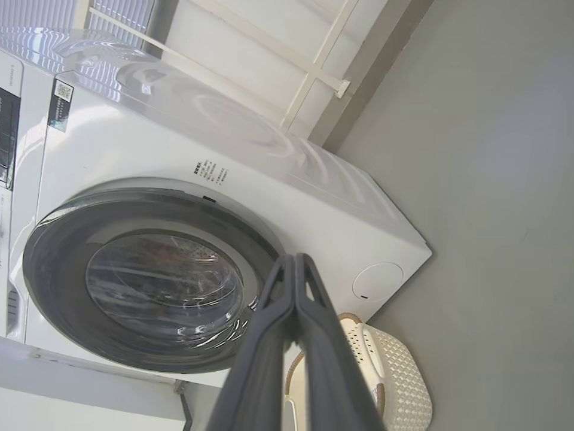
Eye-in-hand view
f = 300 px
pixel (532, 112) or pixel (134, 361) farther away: pixel (134, 361)
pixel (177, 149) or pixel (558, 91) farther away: pixel (558, 91)
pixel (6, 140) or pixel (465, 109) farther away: pixel (465, 109)
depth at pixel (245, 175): 41.5 centimetres
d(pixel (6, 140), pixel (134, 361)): 44.4 centimetres
